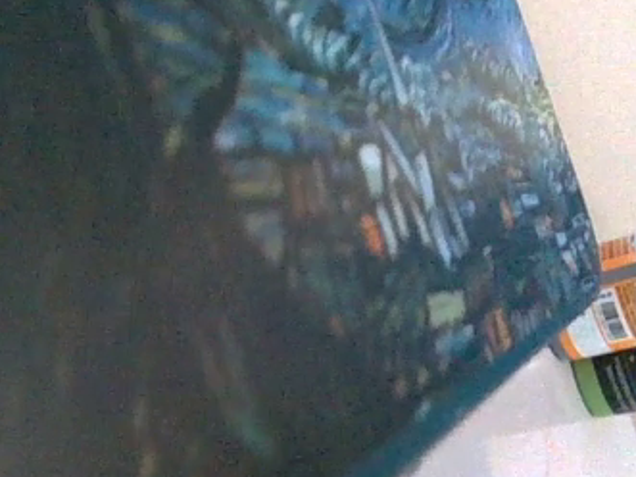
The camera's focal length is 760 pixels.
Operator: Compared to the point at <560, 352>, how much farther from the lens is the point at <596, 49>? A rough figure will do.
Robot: It's 209 millimeters deeper.
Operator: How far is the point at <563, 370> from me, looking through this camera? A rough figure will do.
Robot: It's roughly 405 millimeters from the lens.
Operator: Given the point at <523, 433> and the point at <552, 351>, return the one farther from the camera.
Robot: the point at <552, 351>
